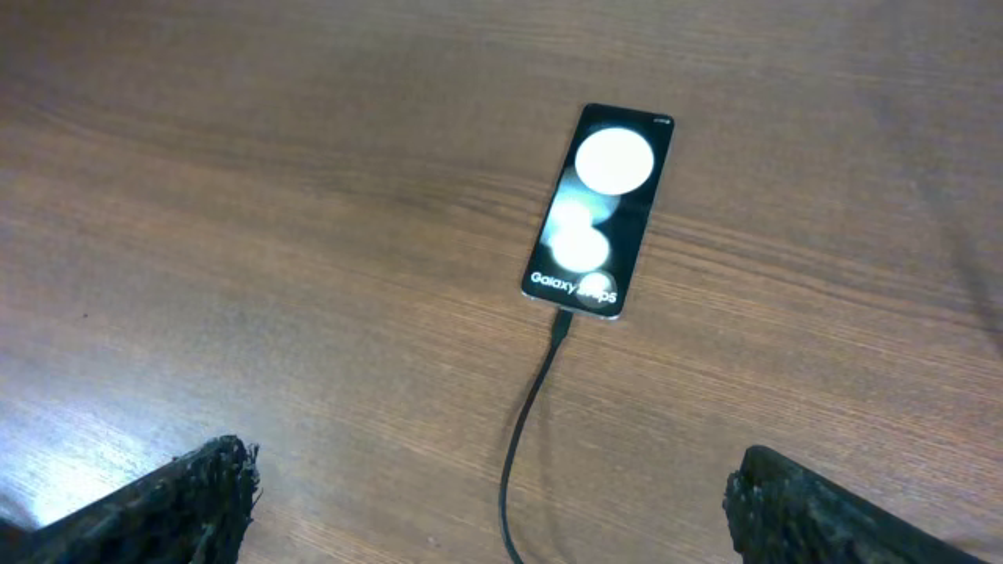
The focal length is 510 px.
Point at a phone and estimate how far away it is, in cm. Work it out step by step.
Pixel: (583, 259)
Edge pixels: (553, 193), (646, 220)
Size in the image = √((646 − 553)² + (220 − 193)²) = 97 px
Real size ≈ 7.0 cm
Distance from the camera = focal length × real size / size in the image = 510 × 7.0 / 97 = 36.8 cm
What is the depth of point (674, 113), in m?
0.393
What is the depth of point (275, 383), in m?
0.366
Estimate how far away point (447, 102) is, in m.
0.434
